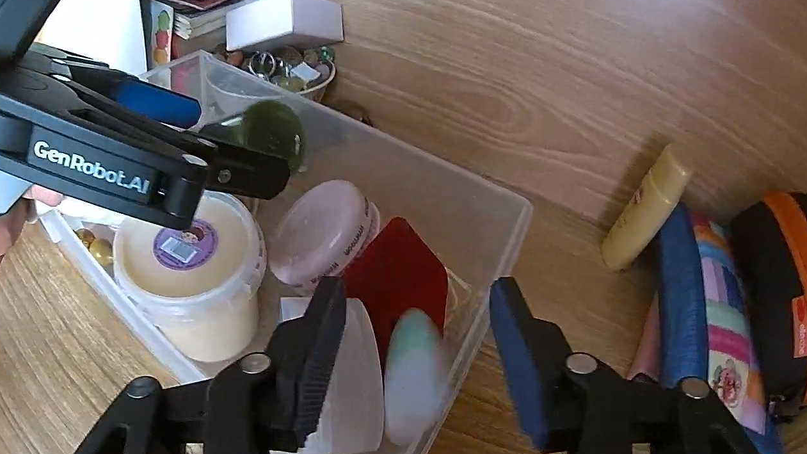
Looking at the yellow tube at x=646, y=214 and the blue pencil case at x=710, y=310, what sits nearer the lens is the blue pencil case.
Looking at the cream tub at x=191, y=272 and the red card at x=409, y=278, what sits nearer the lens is the cream tub.
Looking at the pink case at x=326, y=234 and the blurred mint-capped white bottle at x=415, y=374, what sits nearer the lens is the blurred mint-capped white bottle.
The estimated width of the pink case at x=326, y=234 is 58 mm.
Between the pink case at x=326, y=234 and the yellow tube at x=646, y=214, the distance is 214 mm.
